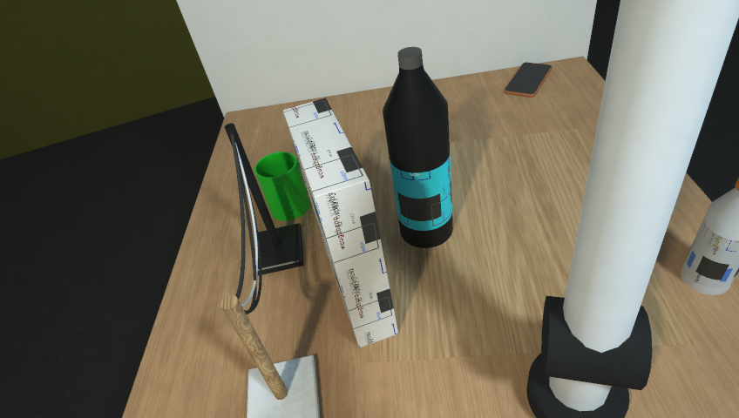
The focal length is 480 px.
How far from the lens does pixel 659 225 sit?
344 mm

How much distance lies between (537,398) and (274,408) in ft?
1.024

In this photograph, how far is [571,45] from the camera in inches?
44.43

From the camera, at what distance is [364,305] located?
1.947 feet

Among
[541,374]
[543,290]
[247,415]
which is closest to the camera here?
[541,374]

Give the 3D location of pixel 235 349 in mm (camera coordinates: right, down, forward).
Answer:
(-190, 200, 677)

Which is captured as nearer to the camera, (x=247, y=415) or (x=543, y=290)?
(x=247, y=415)

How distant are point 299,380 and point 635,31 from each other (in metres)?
0.526

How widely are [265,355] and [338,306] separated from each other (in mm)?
185

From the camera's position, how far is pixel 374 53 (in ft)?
3.670

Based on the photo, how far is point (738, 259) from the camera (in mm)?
581

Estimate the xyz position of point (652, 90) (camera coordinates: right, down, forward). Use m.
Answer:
(0.168, -0.071, 0.283)

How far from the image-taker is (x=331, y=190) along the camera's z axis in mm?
468

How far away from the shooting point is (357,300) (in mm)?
583

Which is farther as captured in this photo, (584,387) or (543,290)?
(543,290)

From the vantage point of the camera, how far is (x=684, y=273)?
2.123 feet

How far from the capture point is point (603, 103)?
1.059ft

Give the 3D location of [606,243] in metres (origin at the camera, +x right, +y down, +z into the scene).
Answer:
(0.181, 0.026, 0.363)

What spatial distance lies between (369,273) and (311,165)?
14.7 cm

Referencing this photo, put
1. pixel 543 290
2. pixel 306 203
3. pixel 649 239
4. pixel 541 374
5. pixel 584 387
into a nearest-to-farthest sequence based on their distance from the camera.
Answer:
pixel 649 239 < pixel 584 387 < pixel 541 374 < pixel 543 290 < pixel 306 203

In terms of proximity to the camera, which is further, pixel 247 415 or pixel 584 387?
pixel 247 415

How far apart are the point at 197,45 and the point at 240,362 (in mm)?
756

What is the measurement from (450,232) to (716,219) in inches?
13.73
